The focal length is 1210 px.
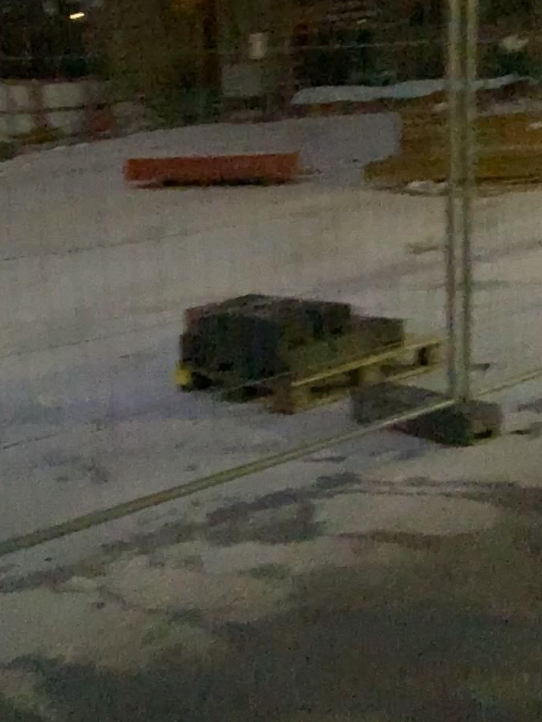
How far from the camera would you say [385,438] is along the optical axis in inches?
188

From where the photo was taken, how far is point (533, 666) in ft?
10.3

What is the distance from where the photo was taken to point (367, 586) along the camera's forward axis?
12.0 ft

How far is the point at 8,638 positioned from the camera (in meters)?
3.38

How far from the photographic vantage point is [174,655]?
326cm

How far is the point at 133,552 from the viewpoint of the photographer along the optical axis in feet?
12.9

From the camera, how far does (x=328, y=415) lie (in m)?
4.58
